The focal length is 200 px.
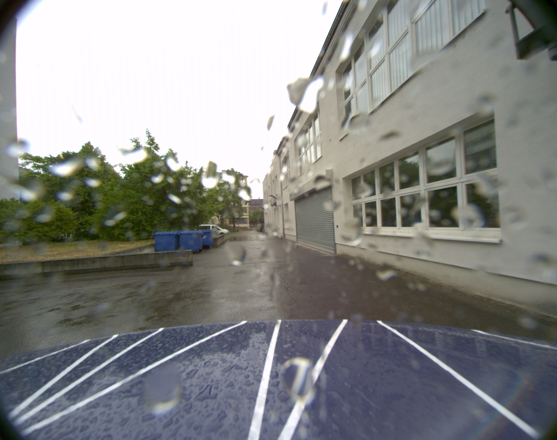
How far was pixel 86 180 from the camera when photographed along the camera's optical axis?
24634 mm

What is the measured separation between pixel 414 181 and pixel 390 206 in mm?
1388

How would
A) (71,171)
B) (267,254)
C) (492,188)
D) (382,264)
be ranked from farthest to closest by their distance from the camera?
1. (71,171)
2. (267,254)
3. (382,264)
4. (492,188)

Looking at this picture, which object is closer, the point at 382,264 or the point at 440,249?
the point at 440,249

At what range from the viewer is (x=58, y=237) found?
14690 mm

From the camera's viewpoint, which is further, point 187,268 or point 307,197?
point 307,197

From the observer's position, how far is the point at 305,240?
42.6 ft

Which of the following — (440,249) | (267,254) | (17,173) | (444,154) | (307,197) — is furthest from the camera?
(17,173)

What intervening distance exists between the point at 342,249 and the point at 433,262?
161 inches

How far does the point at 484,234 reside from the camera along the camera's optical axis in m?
3.45

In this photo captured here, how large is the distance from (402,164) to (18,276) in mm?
12000

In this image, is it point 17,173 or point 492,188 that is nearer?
point 492,188

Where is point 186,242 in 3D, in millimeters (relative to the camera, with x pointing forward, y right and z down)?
(11175, -5317, 1184)

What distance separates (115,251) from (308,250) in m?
10.0

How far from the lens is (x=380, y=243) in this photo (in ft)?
18.7

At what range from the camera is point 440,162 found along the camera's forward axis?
5.23m

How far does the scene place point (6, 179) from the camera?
15.5 meters

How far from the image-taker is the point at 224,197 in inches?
1836

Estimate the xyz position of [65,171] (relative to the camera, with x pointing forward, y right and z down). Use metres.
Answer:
(23.82, -26.02, -6.22)

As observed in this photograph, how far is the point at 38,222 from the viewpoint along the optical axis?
12.8 meters

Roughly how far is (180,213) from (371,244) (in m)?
14.7

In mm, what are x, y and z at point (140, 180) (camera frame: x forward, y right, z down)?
(13921, -9940, -2956)

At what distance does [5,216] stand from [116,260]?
1278cm
